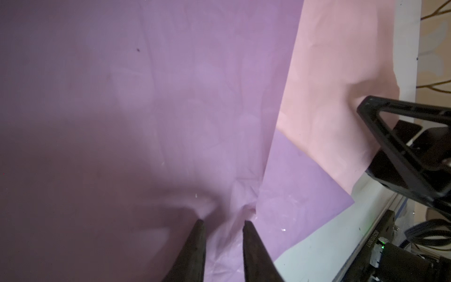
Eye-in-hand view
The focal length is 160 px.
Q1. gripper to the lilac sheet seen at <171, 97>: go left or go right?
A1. Easy: left.

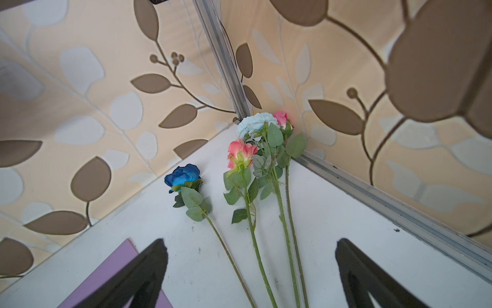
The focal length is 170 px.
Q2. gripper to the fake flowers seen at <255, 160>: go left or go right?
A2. Easy: right.

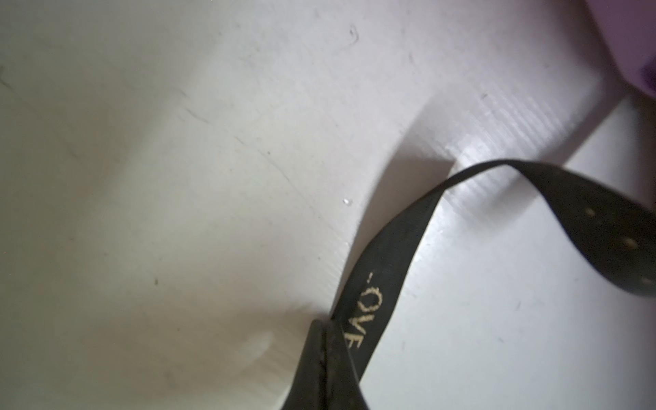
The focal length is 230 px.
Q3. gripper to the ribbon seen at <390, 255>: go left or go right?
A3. Easy: right.

